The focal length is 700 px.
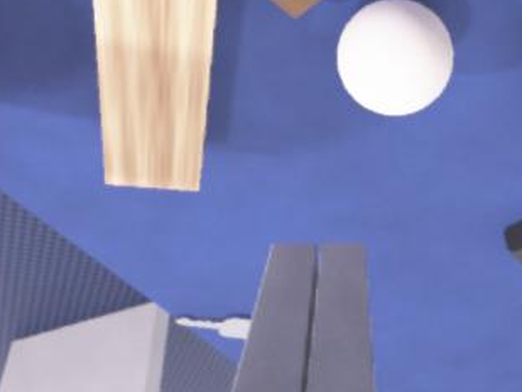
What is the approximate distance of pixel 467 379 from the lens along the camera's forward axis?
21.23 inches

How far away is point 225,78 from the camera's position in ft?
0.965

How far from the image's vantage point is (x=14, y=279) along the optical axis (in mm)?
1680

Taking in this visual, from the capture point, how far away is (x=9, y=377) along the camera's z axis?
1846 millimetres

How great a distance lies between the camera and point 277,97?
11.87 inches
